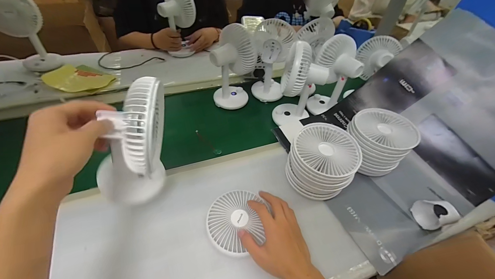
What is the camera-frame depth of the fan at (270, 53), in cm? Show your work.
Edge pixels: (277, 19), (260, 101)
Real size across the line of sight ≈ 25.9 cm
Size in pixels = √((277 - 260)² + (101 - 19)²) = 84 px
Focal length ≈ 210 px
Depth = focal length · real size / size in pixels = 210 · 25.9 / 84 = 64.8 cm
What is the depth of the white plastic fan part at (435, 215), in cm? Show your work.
Edge pixels: (411, 215), (460, 215)
Real size across the line of sight ≈ 9.9 cm
Size in pixels = 460 - 411 = 49 px
Depth = focal length · real size / size in pixels = 210 · 9.9 / 49 = 42.4 cm
